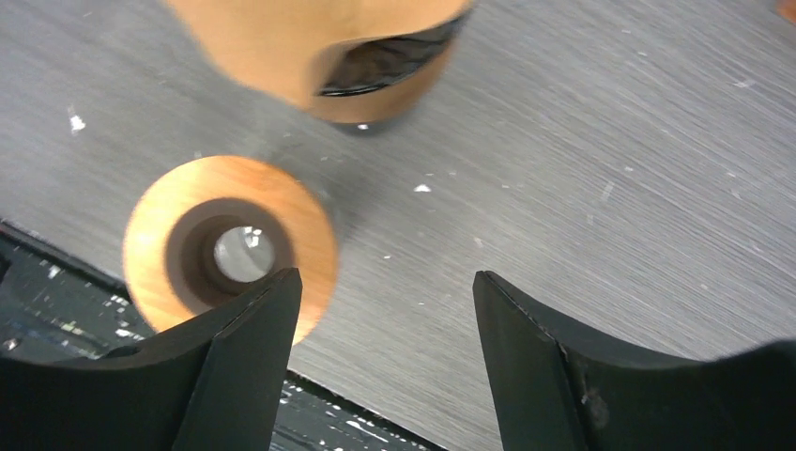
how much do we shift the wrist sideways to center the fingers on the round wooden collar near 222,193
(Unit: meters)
0.075 m left.

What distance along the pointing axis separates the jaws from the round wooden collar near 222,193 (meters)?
0.050 m.

